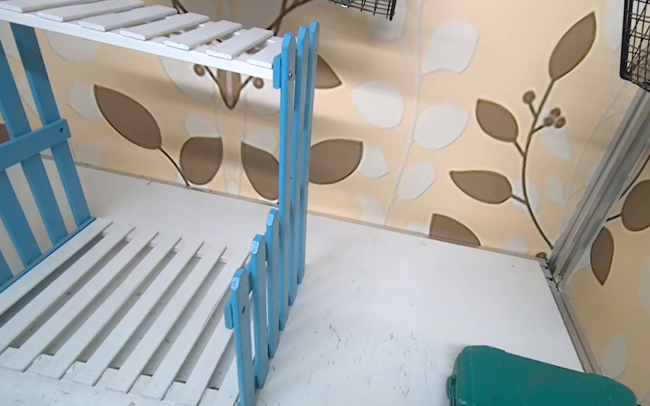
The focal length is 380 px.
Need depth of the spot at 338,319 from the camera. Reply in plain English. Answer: Somewhere near 46 cm.
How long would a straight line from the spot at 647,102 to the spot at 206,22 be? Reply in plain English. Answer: My estimate is 54 cm.
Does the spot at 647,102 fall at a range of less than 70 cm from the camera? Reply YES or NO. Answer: YES
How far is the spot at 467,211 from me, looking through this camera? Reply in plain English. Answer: I'd estimate 62 cm.
